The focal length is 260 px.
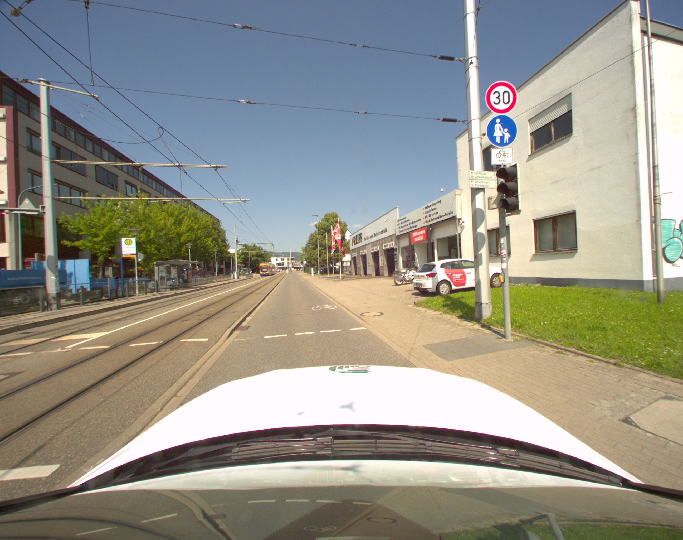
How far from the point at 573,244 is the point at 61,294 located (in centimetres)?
2112

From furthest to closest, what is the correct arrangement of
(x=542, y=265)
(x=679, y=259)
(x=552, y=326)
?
(x=542, y=265) > (x=679, y=259) > (x=552, y=326)

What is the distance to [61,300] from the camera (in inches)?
433

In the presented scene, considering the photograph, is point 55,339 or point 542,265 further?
point 542,265

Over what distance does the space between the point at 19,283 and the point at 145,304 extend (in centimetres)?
432

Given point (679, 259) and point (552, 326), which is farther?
point (679, 259)

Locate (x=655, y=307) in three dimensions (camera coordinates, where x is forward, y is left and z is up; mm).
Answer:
(5331, -6443, -799)

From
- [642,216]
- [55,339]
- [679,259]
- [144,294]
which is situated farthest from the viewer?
[144,294]

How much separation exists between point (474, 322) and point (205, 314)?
8548mm

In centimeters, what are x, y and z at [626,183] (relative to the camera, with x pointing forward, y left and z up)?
(791, -866, 259)

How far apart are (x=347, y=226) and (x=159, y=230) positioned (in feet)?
105

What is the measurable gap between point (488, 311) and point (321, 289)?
531 inches

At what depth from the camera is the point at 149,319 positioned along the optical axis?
8.41 meters

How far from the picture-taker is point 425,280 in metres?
10.6

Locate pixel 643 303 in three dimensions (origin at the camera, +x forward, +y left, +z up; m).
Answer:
(5.71, -6.65, -0.76)

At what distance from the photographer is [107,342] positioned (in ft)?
18.6

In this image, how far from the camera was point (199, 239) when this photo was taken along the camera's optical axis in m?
37.8

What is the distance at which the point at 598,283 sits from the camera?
28.6 feet

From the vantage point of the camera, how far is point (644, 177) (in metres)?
7.66

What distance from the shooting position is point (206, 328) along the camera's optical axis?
6.69 metres

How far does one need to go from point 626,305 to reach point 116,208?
1205 inches

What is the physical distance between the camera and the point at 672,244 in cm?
803
